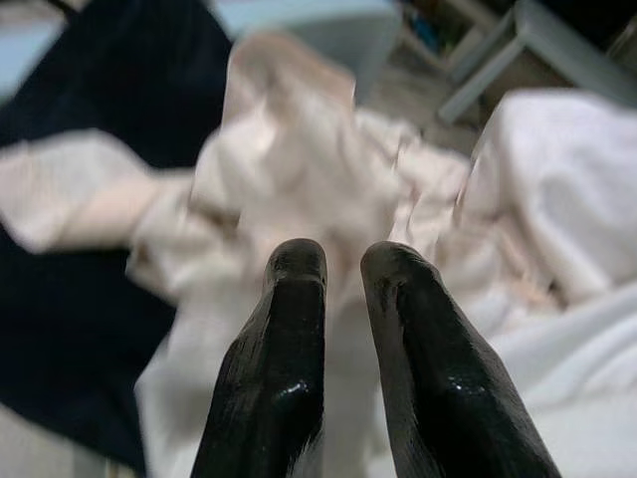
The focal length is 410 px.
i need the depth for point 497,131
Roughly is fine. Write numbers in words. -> twenty-two centimetres
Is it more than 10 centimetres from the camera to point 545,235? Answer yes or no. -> yes
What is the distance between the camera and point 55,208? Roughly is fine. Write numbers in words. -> fourteen centimetres
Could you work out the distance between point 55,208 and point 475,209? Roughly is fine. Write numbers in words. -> twenty centimetres
